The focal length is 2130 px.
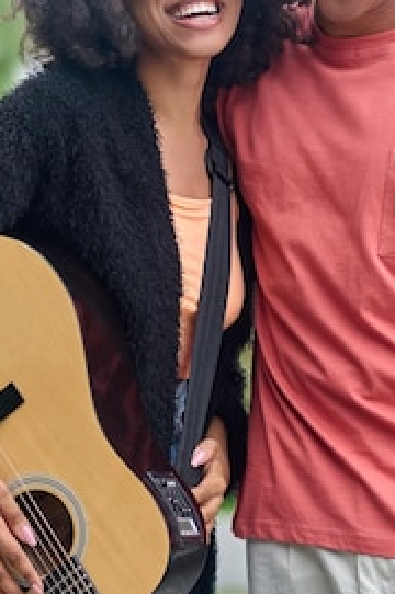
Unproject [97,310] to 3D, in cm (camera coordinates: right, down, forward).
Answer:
(-16, 2, 339)

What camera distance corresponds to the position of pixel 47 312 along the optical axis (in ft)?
11.0

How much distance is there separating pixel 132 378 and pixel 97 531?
0.26 m

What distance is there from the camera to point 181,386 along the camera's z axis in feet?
11.6

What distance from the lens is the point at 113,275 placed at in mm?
3381

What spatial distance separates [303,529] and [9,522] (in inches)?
19.7

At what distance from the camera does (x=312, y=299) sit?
3527 mm

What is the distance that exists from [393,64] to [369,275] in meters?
0.36

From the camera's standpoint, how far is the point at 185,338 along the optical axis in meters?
3.53

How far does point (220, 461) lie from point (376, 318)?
39cm

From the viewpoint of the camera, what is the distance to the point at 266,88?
12.1 feet

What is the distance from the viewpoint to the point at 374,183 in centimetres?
348

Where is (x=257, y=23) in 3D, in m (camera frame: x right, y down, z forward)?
(0.10, -0.47, 3.66)

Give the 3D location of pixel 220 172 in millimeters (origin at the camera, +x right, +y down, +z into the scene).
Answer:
(39, -212, 3614)

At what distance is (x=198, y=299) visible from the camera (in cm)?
353

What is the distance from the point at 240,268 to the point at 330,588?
564mm

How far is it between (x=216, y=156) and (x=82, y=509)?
2.22 ft

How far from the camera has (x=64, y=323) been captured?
132 inches
